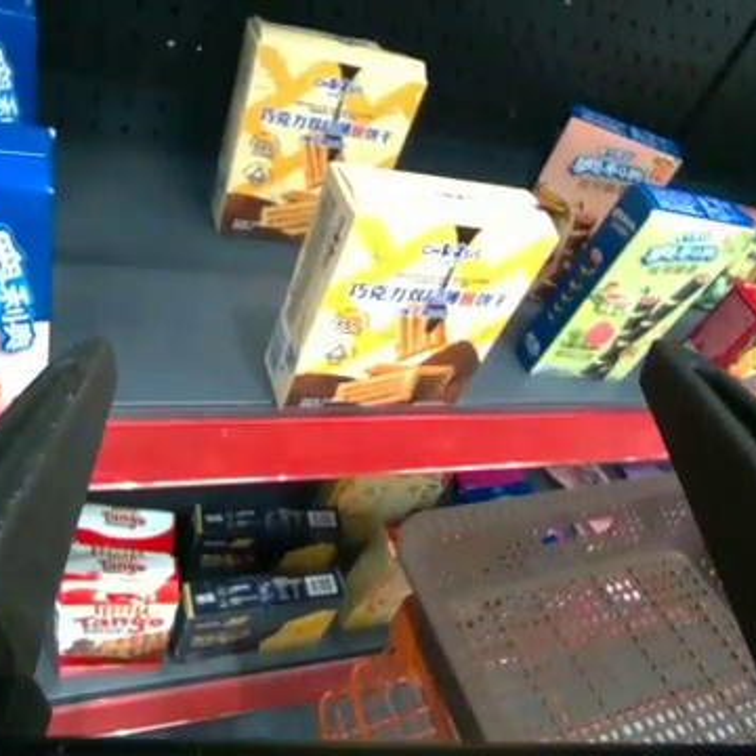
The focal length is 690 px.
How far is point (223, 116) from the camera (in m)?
0.55
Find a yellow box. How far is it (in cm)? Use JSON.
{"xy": [326, 101], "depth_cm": 44.0}
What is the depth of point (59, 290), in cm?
40.6
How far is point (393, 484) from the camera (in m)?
0.76
